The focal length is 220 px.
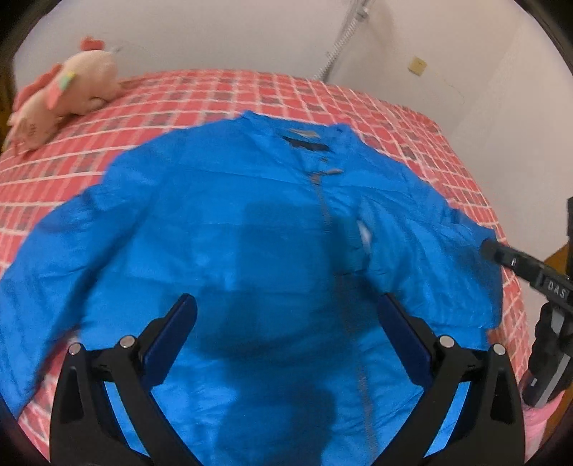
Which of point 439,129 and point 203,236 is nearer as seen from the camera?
point 203,236

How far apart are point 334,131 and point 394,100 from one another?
0.928m

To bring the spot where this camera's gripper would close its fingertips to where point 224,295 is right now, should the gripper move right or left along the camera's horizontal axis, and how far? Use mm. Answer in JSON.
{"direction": "left", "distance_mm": 46}

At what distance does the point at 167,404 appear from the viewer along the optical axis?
9.7 cm

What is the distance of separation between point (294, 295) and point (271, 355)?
51 millimetres

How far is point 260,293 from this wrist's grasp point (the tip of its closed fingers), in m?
0.039

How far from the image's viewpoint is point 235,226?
7.46 inches

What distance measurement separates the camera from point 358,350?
0.501 ft

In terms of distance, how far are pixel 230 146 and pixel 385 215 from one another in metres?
0.202

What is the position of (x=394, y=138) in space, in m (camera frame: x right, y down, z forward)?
(0.233, -0.210, 0.403)

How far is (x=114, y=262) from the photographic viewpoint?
133mm

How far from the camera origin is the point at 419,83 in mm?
782

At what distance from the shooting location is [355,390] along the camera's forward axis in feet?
0.433

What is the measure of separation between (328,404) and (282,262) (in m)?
0.121

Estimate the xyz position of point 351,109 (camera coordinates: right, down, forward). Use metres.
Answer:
(0.151, -0.295, 0.436)

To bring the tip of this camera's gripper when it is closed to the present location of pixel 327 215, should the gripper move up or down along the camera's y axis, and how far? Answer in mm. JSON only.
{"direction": "up", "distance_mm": 57}

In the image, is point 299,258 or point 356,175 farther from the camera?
point 356,175

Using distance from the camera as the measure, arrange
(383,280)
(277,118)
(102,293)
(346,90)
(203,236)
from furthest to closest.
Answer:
1. (346,90)
2. (277,118)
3. (383,280)
4. (203,236)
5. (102,293)

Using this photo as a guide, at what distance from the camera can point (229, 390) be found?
0.115 m

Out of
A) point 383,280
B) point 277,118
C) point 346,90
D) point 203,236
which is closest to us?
point 203,236

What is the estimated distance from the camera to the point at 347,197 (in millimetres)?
250

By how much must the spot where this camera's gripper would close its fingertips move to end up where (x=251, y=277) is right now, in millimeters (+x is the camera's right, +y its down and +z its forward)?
(-27, -3, 38)

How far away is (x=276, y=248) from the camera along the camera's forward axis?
0.618 ft

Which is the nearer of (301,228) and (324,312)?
(324,312)

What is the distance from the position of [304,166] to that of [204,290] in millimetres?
182

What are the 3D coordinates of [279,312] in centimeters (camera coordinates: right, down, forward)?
(-0.5, 5.7, 15.7)

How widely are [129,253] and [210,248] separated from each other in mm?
70
